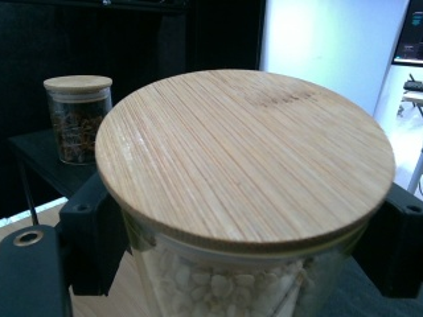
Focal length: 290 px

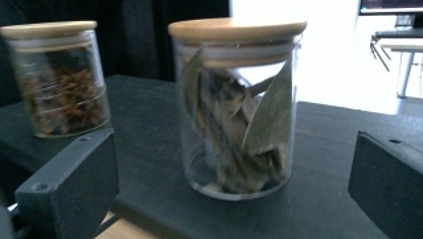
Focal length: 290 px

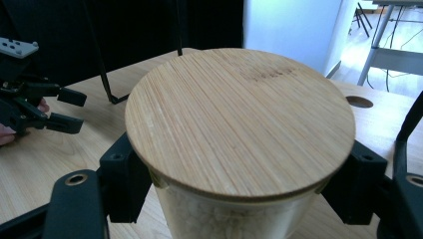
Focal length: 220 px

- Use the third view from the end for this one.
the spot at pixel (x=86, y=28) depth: 4.0 feet
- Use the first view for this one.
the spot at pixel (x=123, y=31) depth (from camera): 4.4 feet
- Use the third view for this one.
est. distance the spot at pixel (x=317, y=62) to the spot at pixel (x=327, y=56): 0.3 feet
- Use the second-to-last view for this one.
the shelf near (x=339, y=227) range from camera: 0.4 feet
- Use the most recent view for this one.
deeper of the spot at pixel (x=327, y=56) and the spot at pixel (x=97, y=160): the spot at pixel (x=327, y=56)
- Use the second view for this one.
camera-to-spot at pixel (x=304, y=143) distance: 0.7 feet
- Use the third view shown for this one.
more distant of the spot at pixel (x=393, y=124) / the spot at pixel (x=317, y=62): the spot at pixel (x=317, y=62)
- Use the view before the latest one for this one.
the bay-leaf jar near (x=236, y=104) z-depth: 0.4 feet
